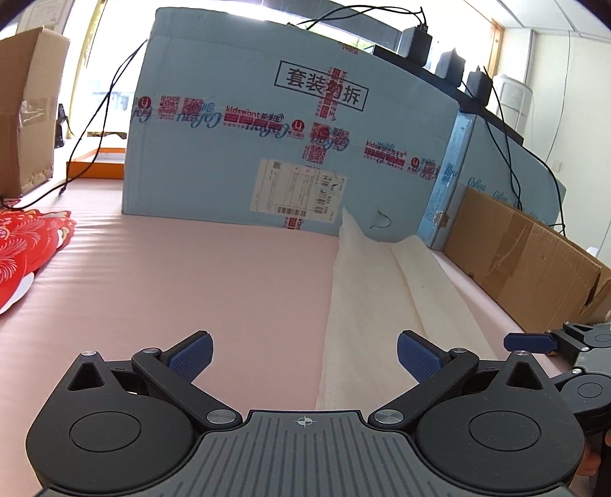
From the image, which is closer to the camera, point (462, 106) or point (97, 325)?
point (97, 325)

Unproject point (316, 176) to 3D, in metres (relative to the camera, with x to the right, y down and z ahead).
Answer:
(0.013, -0.122, 0.383)

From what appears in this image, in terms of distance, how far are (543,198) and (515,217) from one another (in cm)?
35.6

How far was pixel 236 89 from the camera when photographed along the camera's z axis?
0.960 ft

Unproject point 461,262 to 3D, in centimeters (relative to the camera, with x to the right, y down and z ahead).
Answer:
(28.3, -0.5, 46.8)

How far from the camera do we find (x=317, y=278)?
304 mm

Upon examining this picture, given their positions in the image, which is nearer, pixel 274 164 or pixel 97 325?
pixel 97 325

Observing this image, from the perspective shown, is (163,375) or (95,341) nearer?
(163,375)

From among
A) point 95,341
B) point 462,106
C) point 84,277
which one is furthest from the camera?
point 462,106

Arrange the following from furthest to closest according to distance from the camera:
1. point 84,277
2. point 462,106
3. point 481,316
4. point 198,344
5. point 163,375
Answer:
point 462,106 > point 481,316 > point 84,277 > point 198,344 > point 163,375

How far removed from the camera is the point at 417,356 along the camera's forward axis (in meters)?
0.115

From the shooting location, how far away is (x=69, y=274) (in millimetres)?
190

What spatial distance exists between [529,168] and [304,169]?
1.745 feet

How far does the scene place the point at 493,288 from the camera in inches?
15.19

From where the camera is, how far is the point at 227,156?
33.2 cm

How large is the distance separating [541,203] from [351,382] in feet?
2.318

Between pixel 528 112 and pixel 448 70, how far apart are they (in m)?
1.887

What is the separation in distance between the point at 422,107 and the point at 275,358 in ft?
1.348

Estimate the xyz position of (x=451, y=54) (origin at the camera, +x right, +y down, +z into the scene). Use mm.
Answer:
(253, -366, 347)

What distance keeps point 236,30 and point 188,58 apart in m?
0.067

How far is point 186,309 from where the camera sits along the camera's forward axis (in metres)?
0.207

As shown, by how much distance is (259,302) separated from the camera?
24.1 cm

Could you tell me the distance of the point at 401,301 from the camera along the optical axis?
307 millimetres
